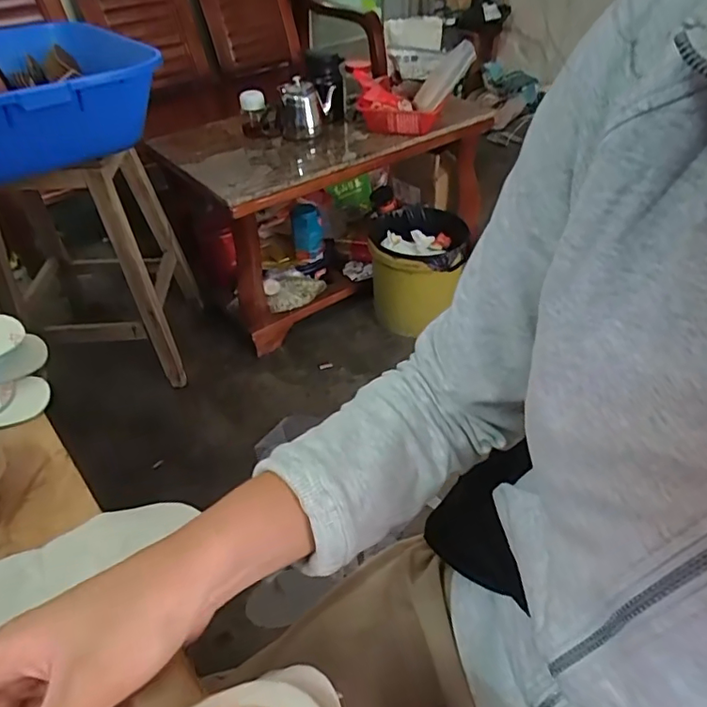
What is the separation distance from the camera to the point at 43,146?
3.179ft

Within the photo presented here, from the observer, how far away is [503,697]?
0.396 meters

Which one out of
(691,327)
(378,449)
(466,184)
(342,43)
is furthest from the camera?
(342,43)

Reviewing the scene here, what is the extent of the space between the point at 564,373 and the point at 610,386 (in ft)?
0.079

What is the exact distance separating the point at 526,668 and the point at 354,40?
2.428 m

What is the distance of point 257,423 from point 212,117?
1.506m

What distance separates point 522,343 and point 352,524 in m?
0.142

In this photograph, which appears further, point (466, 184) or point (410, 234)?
point (466, 184)

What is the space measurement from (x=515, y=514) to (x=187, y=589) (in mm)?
225

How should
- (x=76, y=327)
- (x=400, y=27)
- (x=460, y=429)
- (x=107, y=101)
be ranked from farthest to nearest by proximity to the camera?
1. (x=400, y=27)
2. (x=76, y=327)
3. (x=107, y=101)
4. (x=460, y=429)

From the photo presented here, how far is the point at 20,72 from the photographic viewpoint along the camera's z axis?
1.371m

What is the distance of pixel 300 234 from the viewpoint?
4.737 ft

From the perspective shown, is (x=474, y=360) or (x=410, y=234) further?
(x=410, y=234)

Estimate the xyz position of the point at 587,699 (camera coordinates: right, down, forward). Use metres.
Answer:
(0.114, 0.168, 0.266)

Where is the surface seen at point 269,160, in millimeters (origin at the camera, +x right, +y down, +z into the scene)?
(-204, -470, 1326)

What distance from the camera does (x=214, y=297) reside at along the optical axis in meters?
1.558

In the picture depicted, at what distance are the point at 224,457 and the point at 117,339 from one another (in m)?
0.392

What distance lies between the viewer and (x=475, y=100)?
232.4 centimetres

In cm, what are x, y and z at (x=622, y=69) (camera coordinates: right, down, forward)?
(10.9, -11.5, 22.0)

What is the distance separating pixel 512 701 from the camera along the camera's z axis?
15.53 inches

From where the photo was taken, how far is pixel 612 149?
0.710 feet

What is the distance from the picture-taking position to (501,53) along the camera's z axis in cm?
225.3

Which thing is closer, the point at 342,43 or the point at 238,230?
the point at 238,230
